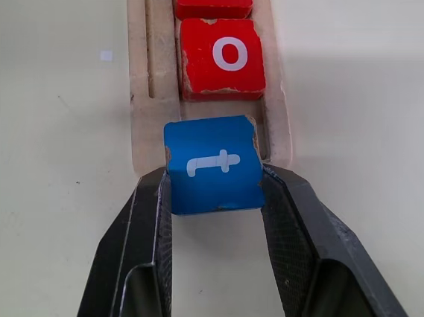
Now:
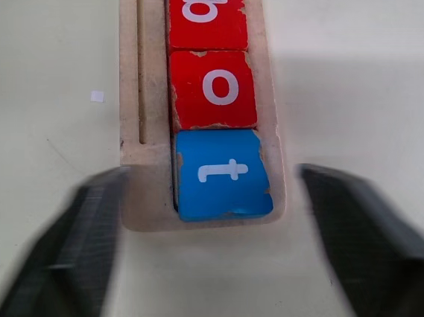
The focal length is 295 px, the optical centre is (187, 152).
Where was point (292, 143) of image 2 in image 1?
[296, 99]
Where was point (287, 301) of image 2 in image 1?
hidden
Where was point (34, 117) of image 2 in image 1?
[45, 75]
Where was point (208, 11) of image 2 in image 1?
out of view
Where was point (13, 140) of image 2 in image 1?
[25, 97]
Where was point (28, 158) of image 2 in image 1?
[40, 114]
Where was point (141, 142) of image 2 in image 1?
[151, 96]
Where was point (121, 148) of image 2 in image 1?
[132, 102]
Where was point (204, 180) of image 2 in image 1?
moved
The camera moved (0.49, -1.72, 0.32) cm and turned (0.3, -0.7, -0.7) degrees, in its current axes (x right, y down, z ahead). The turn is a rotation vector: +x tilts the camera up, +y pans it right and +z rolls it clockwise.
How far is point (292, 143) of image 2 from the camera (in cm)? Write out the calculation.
In image 1: (296, 99)
Lens distortion: small
Corrected for the turn = (296, 99) rotated by (-0.3, 0.7, 0.7) degrees = (301, 102)
Shift in y = 102 - 143 = -41 px
Pixels from centre = 102 - 152 = -50 px
Depth = (focal length · move down - pixels from centre · move ahead) / shift = (295 · (-1.72) - (-50) · 0.32) / (-41) = (-507.4 - (-16)) / (-41) = -491.4 / (-41) = 12.0 cm
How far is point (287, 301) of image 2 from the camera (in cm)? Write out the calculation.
In image 1: hidden, so can't triangulate
Depth ≈ 10.3 cm
